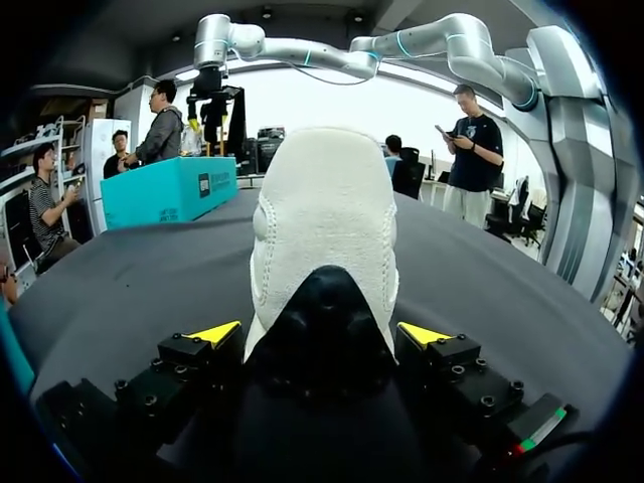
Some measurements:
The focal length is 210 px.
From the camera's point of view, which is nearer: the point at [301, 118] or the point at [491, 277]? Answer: point at [491, 277]
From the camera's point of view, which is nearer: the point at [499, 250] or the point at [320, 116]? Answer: point at [499, 250]
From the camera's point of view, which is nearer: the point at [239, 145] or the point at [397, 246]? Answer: point at [397, 246]
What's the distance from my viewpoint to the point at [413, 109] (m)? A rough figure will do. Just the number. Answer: 2.7
